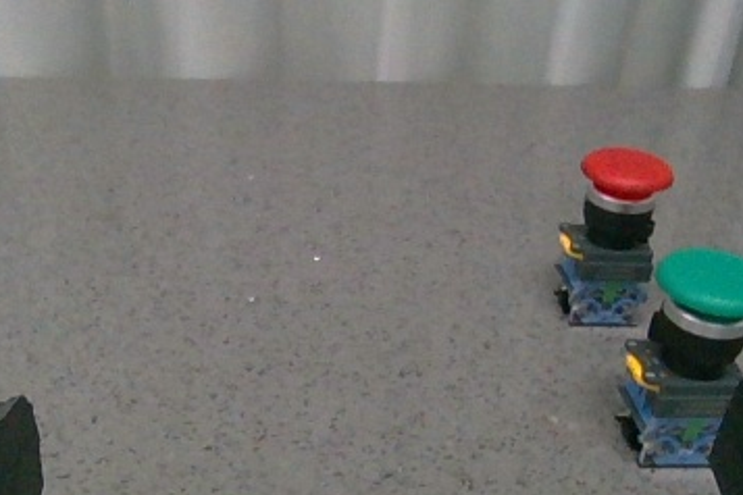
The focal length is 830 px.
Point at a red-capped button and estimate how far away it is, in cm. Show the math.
Position in the image: (625, 173)
Edge pixels: (585, 173), (673, 173)
Apparent size = 673 - 585 = 88 px
True size ~ 3.6 cm
Depth = focal length * true size / apparent size = 830 * 3.6 / 88 = 34.0 cm
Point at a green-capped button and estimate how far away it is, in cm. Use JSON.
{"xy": [716, 283], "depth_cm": 27.3}
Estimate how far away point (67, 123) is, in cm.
58.4
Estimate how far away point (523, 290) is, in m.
0.405
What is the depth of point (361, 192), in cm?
49.6
